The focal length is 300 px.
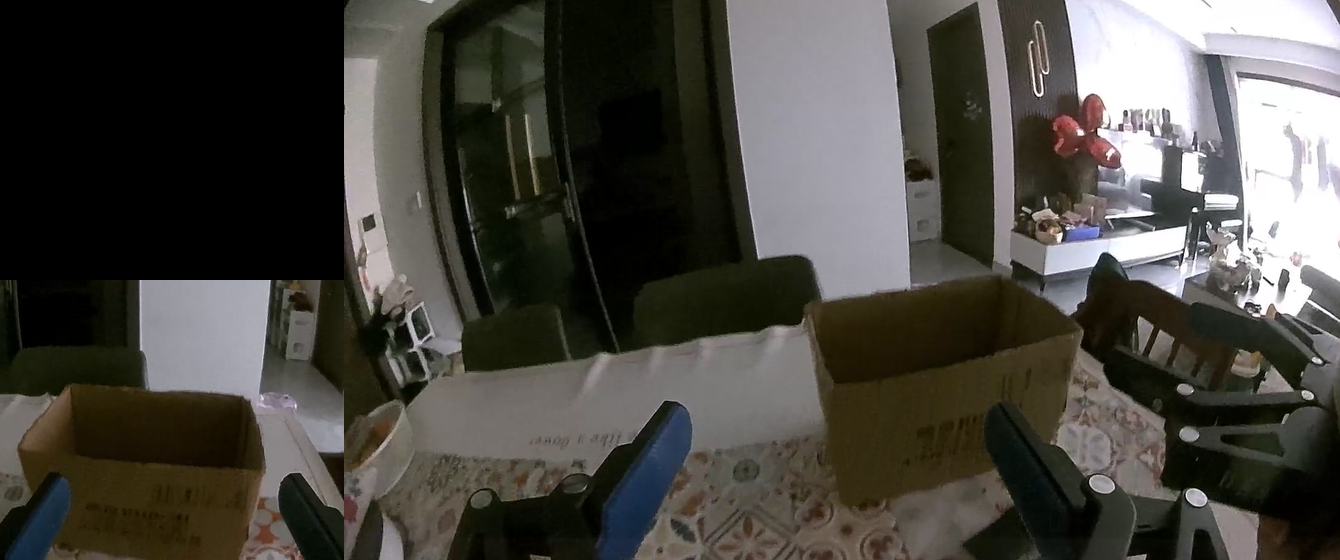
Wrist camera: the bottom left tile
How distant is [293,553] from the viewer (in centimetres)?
33.1

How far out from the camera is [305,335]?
3.20 metres

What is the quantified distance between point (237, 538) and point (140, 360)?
1.717 feet

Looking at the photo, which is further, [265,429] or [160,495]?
[265,429]

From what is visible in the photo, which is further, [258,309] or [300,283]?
[300,283]

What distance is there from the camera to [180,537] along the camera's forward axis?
0.966 feet

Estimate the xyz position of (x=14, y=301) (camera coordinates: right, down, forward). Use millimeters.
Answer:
(-880, -638, 1429)

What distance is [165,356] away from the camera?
4.690 ft

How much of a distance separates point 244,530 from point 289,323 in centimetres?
339.3

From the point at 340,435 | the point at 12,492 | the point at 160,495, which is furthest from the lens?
the point at 340,435

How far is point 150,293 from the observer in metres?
1.28

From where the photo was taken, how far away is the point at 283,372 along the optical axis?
10.002 feet

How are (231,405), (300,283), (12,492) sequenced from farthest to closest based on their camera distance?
(300,283) > (12,492) > (231,405)

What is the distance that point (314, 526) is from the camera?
8.5 centimetres

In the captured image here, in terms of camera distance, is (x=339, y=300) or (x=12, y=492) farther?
(x=339, y=300)

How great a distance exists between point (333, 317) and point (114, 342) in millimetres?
2379

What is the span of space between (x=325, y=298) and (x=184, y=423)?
10.642 ft

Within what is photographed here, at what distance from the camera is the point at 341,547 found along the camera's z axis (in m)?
0.07

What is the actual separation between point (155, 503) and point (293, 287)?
3.86m

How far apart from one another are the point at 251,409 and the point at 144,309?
1122 millimetres

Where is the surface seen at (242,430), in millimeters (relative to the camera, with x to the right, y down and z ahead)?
(88, 14, 372)

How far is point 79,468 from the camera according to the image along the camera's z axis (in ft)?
0.86

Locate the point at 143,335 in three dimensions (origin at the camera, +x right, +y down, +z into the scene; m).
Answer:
(-0.134, -0.393, 1.384)
